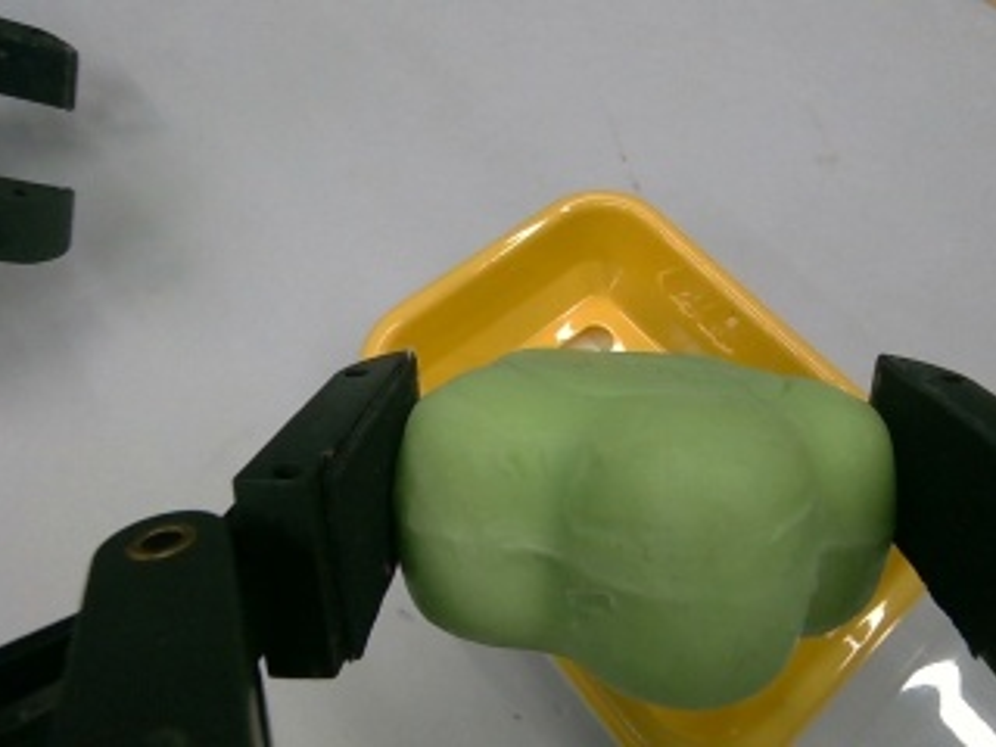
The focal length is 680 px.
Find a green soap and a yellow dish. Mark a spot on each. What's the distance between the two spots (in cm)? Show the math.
Green soap: pixel (645, 493), depth ≈ 6.8 cm
Yellow dish: pixel (596, 281), depth ≈ 19.9 cm
Gap in the image plane ≈ 3.9 cm
Depth gap = 19.9 - 6.8 = 13.1 cm
Total distance = √(gap in the image plane² + depth gap²) = √(3.9² + 13.1²) = 13.7 cm
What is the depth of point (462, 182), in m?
0.23
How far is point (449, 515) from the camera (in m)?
0.08
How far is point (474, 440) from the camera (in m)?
0.08
